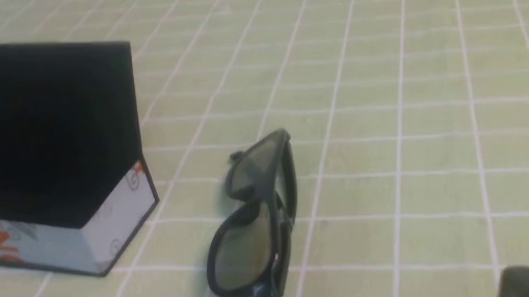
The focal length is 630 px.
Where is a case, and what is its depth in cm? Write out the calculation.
Location: (54, 167)
Endpoints: (67, 44), (67, 271)
Span in the image = 271 − 44 = 227 px
Real span ≈ 12.8 cm
Distance = focal length × real span ÷ span in the image = 630 × 12.8 ÷ 227 = 35.5 cm
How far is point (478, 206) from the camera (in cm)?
35.3
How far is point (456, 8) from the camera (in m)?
0.58
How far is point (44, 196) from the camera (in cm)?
35.7
